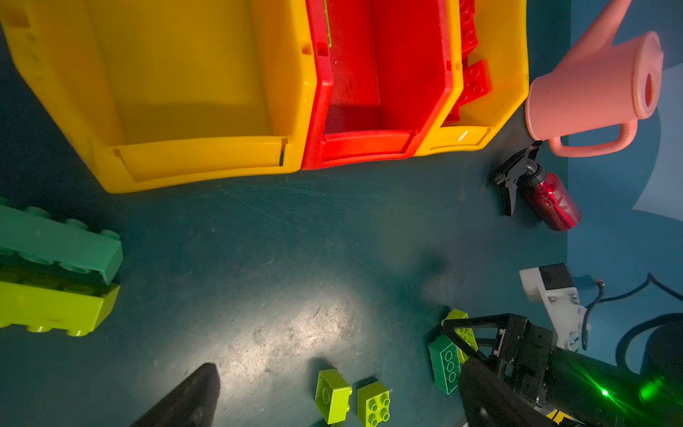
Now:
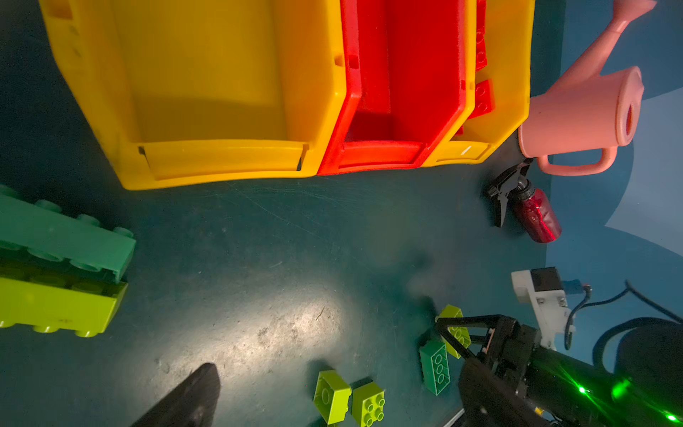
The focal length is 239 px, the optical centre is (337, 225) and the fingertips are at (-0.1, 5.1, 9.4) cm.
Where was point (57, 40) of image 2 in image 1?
[16, 48]
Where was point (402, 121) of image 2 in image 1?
[391, 111]
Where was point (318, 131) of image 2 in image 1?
[294, 124]
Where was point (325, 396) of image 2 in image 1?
[325, 396]
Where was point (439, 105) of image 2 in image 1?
[426, 90]
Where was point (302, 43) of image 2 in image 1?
[274, 38]
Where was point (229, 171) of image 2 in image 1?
[208, 170]
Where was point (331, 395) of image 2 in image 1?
[330, 394]
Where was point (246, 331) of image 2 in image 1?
[241, 330]
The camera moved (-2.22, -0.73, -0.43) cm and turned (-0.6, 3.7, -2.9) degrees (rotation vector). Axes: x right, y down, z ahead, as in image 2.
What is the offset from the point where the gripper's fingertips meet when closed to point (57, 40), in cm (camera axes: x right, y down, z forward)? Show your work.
Same point in image 1: (16, 48)
Lens distortion: small
Corrected for the turn = (16, 48) rotated by (0.6, -3.7, 2.9) degrees = (-24, 9)
Parallax in x = -24 − 57 = -81 px
Pixels from centre = -24 − 337 = -361 px
Depth = (focal length × move right − pixels from centre × move ahead) ÷ parallax = (239 × (-2.22) − (-361) × (-0.43)) ÷ (-81) = (-530.58 − 155.23) ÷ (-81) = -685.81 ÷ (-81) = 8.5 cm
Right of the camera ≈ -9.9 cm
Down from the camera ≈ -6.2 cm
From the fingertips = (right, down, depth) − fingertips = (-9.9, -6.2, 8.5) − (-0.1, 5.1, 9.4) = (-9.8, -11.3, -0.9) cm
Between the fingers? no
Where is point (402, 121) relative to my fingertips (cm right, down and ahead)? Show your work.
Same point in image 1: (391, 111)
Lens distortion: small
Corrected for the turn = (391, 111) rotated by (0.6, -3.7, 2.9) degrees = (381, 112)
Parallax in x = 381 − 402 = -21 px
Pixels from centre = 381 − 337 = 44 px
Depth = (focal length × move right − pixels from centre × move ahead) ÷ parallax = (239 × (-2.22) − 44 × (-0.43)) ÷ (-21) = (-530.58 − (-18.92)) ÷ (-21) = -511.66 ÷ (-21) = 24.4 cm
Right of the camera ≈ 6.6 cm
Down from the camera ≈ -9.9 cm
From the fingertips = (right, down, depth) − fingertips = (6.6, -9.9, 24.4) − (-0.1, 5.1, 9.4) = (6.7, -15.0, 15.0) cm
Between the fingers? no
